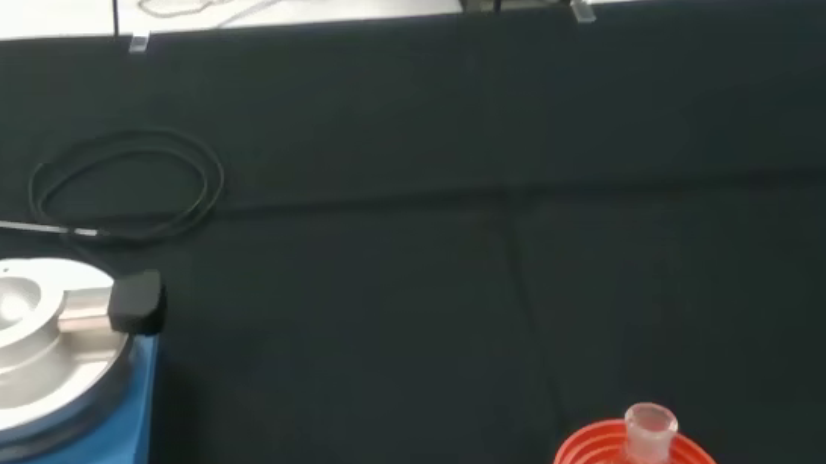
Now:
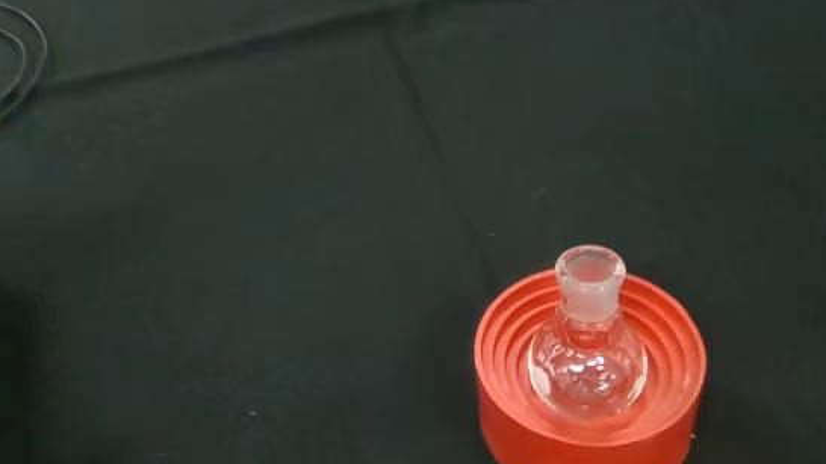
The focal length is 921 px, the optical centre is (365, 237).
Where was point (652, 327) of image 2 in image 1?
out of view
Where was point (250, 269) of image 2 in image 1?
[371, 381]
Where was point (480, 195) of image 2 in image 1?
[560, 352]
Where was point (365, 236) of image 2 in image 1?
[465, 370]
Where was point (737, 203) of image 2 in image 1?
[768, 393]
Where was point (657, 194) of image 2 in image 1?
[704, 375]
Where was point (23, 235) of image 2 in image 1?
[195, 324]
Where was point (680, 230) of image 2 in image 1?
[719, 407]
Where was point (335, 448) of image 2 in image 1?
out of view
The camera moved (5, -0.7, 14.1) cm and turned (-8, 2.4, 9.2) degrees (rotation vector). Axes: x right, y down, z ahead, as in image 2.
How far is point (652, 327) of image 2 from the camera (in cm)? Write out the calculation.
Match in image 1: out of view, so can't triangulate
Depth by eye ~ 40.0 cm
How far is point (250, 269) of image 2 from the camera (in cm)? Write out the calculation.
Match in image 1: (371, 381)
Lens distortion: small
Corrected for the turn = (371, 381) rotated by (8, -2.4, -9.2) degrees = (345, 252)
Disparity in x = 345 - 250 = 95 px
Pixels from centre = 345 - 365 = -20 px
Depth = (focal length * move right - pixels from centre * move ahead) / disparity = (921 * 5 - (-20) * 14.1) / 95 = (4605 - (-282)) / 95 = 4887 / 95 = 51.4 cm
